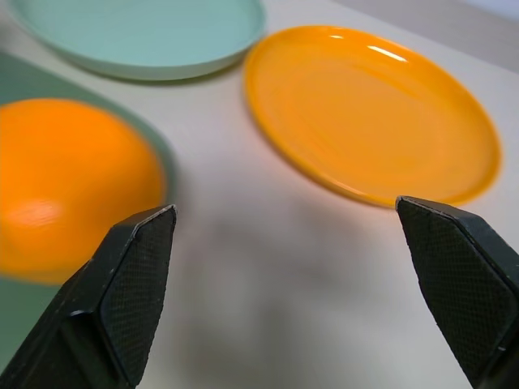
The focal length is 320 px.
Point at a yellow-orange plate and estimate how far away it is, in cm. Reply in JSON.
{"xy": [368, 117], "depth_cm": 25.6}
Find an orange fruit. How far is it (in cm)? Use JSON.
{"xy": [79, 172], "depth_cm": 11.1}
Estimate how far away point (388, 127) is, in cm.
25.4
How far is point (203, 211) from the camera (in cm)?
17.4
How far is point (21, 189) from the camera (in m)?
0.104
